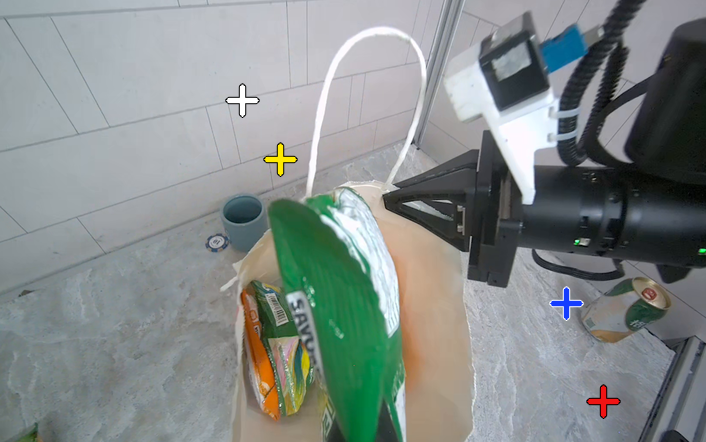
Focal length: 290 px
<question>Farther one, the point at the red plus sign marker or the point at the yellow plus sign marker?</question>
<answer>the point at the yellow plus sign marker</answer>
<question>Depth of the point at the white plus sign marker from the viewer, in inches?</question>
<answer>21.1 inches</answer>
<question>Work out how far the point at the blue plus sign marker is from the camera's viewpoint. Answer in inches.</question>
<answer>21.9 inches</answer>
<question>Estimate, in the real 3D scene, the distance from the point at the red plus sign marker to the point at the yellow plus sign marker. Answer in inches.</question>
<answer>28.5 inches</answer>
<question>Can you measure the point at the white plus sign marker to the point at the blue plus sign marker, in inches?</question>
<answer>28.1 inches</answer>
